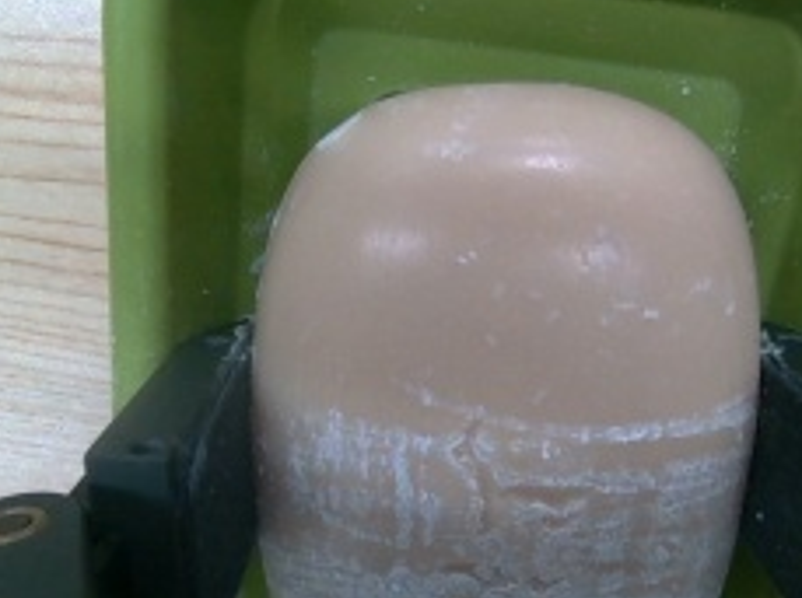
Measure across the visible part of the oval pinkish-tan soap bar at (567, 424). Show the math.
Real span: about 5.3 cm
Edges: (257, 424), (751, 424)
Apparent span = 751 - 257 = 494 px
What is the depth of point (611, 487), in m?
0.07
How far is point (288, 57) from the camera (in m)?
0.11
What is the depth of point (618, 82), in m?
0.11
